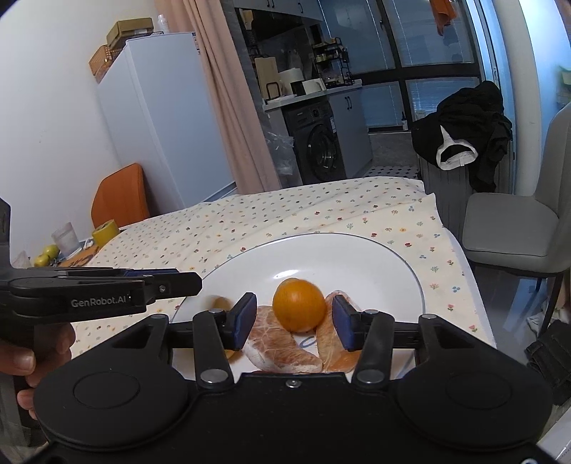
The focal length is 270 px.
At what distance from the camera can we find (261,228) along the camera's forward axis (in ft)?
1.362

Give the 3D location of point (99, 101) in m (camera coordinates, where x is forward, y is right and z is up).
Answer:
(1.087, -1.124, 0.780)

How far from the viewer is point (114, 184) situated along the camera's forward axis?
3.821 ft

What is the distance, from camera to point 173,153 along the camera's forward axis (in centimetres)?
103.3

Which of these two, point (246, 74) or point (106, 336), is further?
point (246, 74)

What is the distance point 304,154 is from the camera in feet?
5.677

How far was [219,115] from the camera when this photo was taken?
117.3 centimetres

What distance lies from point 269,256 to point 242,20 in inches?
68.80

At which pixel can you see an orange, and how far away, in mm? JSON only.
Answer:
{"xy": [299, 304], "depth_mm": 171}

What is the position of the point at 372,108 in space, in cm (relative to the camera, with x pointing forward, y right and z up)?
(247.2, 82.4, 133.1)

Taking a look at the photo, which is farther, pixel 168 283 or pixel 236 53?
pixel 236 53

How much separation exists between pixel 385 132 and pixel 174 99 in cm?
212.0

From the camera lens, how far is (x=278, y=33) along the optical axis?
75.90 inches

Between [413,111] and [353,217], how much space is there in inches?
98.65

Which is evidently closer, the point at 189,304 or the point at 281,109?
the point at 189,304

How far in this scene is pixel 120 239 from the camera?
0.569 meters

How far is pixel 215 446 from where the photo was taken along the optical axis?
0.115 ft

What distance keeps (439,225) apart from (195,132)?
3.727 feet
